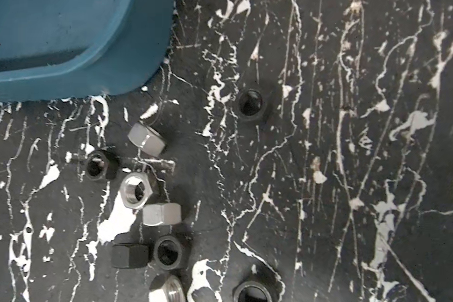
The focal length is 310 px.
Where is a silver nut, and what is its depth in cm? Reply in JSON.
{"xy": [145, 137], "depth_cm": 19.8}
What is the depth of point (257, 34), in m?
0.204
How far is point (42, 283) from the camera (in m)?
0.245
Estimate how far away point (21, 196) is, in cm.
26.4
